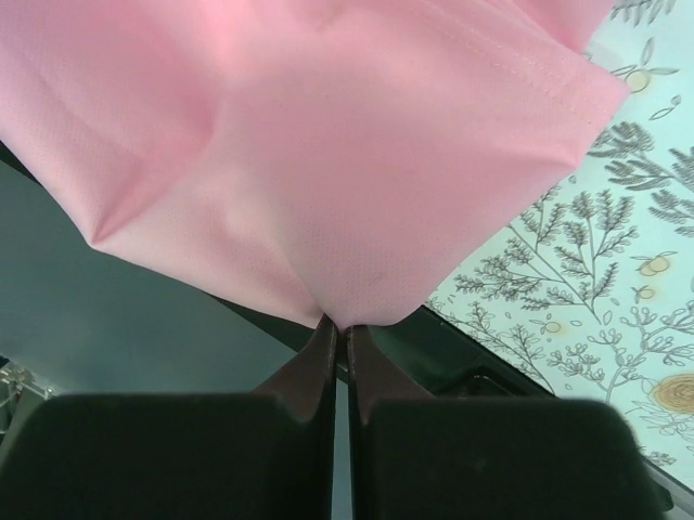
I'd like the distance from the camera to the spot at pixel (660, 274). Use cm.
22.5

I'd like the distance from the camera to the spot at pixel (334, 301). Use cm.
14.0

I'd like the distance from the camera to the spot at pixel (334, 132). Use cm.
16.5

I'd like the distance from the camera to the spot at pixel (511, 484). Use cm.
3.0

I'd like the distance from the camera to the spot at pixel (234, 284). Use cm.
15.1

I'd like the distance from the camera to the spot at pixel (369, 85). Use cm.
16.4

